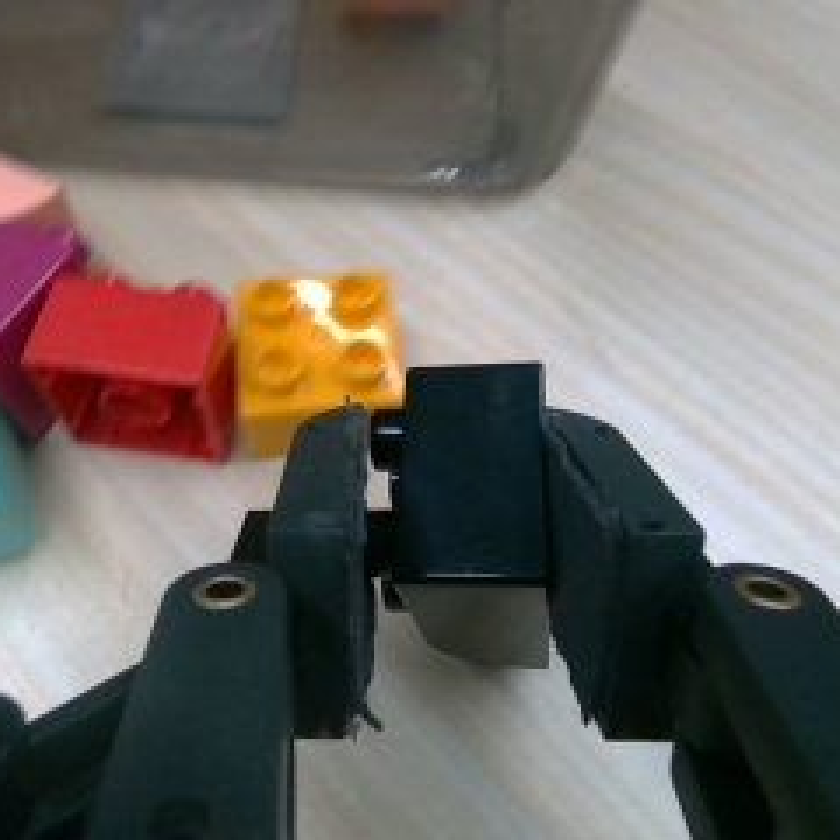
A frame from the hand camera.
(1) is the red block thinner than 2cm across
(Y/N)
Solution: N
